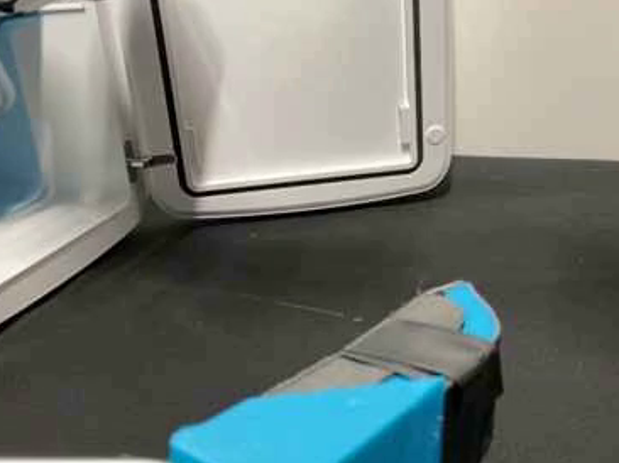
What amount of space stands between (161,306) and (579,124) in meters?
0.465

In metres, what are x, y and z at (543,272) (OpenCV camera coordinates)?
(0.164, 0.029, 0.522)

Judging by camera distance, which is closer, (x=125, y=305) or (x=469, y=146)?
(x=125, y=305)

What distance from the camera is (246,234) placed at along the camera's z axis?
63.8cm

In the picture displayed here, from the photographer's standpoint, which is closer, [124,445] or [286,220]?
[124,445]

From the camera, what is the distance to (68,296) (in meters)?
0.549

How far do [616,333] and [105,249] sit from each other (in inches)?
15.10

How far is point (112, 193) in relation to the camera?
2.089 ft

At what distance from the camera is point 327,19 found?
63.3cm

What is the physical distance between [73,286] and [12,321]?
5.7cm

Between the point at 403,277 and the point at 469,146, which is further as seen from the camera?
the point at 469,146

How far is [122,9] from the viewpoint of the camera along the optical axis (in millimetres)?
616

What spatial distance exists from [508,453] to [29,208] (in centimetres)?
45.1

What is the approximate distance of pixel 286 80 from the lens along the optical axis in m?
0.649

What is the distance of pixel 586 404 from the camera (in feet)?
1.236

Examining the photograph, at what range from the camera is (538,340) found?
1.435 feet

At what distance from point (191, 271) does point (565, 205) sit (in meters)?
0.320

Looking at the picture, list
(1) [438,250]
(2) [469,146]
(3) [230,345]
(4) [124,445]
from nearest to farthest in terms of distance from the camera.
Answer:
1. (4) [124,445]
2. (3) [230,345]
3. (1) [438,250]
4. (2) [469,146]

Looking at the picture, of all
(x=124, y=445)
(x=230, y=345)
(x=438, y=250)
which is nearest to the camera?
(x=124, y=445)

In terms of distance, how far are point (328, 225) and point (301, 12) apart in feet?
0.586

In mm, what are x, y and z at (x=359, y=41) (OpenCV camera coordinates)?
(43, -162, 641)

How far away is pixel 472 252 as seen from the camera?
0.563 meters

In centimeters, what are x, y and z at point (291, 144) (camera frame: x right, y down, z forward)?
(-1.5, -7.7, 66.5)
